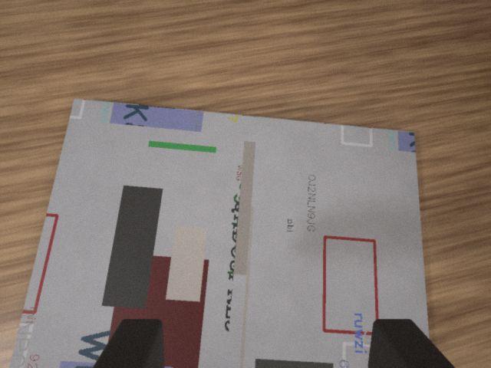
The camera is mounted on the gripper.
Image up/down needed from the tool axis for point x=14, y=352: down
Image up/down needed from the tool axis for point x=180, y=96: up
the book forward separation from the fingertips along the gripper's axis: 82 mm
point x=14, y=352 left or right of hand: left
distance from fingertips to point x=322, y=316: 87 mm
